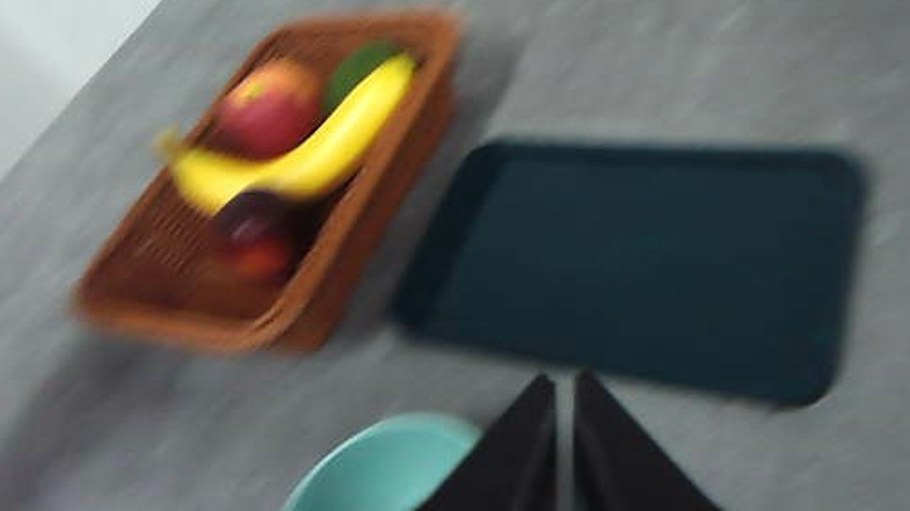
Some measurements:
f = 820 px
From fingertips to the dark tray at pixel [645, 262], what's the distance, in inches? Tell me briefly. Answer: The dark tray at pixel [645, 262] is 13.6 inches away.
